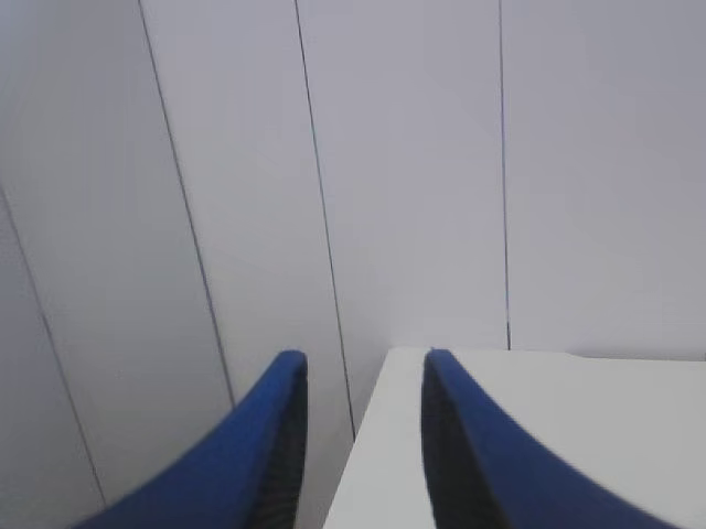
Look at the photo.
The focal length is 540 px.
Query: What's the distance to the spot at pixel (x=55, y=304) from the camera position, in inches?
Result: Approximately 41 in.
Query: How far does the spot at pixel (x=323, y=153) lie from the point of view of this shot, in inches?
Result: Around 46 in.
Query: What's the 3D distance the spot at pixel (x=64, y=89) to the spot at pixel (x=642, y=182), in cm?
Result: About 110 cm, straight-line.
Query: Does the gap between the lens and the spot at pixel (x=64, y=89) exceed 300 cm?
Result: No.
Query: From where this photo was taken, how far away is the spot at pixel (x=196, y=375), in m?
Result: 1.37 m or so.
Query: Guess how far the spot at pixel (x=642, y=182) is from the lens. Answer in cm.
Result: About 105 cm.
